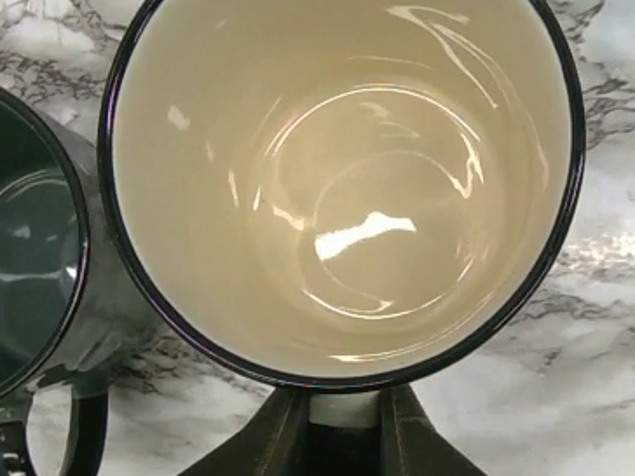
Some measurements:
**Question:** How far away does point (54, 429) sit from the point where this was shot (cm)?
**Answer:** About 26.0cm

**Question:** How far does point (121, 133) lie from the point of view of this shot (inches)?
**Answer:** About 5.3in

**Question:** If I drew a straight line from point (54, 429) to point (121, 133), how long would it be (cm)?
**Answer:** About 16.8cm

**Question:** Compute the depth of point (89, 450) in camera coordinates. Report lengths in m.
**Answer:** About 0.221m

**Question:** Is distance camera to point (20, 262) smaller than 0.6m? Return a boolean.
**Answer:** True

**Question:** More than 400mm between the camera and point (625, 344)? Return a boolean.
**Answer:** False

